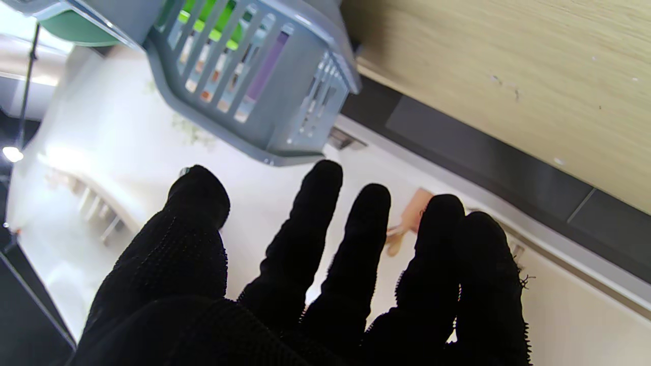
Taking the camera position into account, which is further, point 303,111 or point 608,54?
point 303,111

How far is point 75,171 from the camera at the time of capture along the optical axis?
39.18 inches

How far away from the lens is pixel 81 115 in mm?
951

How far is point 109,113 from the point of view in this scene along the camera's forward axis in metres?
0.92

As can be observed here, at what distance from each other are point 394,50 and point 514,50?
17.4 cm

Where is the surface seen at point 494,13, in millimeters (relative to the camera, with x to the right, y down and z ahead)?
(134, -131, 207)

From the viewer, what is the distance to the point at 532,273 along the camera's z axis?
1.607 ft

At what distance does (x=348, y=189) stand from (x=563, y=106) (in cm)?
42.5

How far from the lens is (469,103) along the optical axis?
41.6cm

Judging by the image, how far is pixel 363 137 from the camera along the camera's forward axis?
64.4 centimetres

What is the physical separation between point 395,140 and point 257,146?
425 millimetres

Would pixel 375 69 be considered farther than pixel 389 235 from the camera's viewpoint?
No

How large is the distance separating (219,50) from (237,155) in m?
0.57

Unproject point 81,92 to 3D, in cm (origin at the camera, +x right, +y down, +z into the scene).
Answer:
(-81.5, -33.3, 95.3)

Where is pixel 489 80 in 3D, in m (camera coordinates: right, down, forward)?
(0.193, -0.120, 0.308)

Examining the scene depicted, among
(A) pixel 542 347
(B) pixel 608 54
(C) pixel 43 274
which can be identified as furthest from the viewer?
(C) pixel 43 274

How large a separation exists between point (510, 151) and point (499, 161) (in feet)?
0.08

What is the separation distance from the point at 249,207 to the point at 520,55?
677 mm

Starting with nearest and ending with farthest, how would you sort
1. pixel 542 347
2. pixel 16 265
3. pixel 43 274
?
pixel 542 347 < pixel 43 274 < pixel 16 265

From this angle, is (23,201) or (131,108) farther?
(23,201)

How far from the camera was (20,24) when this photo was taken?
6.748 ft

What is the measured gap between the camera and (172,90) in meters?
0.27

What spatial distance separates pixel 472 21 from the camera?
9.03 inches
